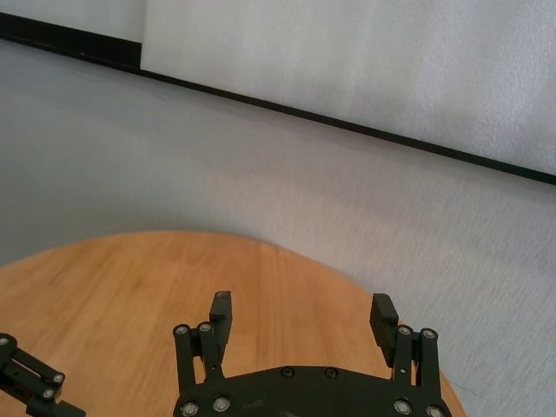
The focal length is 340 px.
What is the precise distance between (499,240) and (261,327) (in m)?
0.347

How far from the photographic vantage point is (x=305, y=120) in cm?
54.6

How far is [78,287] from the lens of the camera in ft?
1.435

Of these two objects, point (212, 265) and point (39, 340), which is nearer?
point (39, 340)

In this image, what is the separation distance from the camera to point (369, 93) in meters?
0.474

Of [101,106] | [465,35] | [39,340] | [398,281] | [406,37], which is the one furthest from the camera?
[101,106]

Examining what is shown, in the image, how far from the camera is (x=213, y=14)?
0.535 m

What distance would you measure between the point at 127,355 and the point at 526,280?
20.41 inches

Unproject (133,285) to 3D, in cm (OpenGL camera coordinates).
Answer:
(-19.5, -10.1, -46.1)

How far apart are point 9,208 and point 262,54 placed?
3.170 ft

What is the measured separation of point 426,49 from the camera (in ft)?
1.406

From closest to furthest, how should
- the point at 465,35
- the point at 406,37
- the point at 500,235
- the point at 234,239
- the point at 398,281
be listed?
1. the point at 465,35
2. the point at 406,37
3. the point at 500,235
4. the point at 398,281
5. the point at 234,239

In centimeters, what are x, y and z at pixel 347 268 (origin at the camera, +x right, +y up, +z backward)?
(11.9, -10.1, -59.1)

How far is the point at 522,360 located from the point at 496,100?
380mm

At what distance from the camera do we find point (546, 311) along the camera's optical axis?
1.544 ft

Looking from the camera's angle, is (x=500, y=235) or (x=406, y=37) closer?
(x=406, y=37)

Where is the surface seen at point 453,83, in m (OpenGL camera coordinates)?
(0.220, 0.159, -0.426)

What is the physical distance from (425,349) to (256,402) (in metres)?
0.071

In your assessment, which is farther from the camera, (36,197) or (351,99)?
(36,197)

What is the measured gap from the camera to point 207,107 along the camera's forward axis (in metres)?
0.620

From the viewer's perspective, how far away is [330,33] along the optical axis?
47.4 centimetres

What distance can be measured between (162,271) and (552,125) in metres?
0.535

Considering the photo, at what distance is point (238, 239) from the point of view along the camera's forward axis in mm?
634
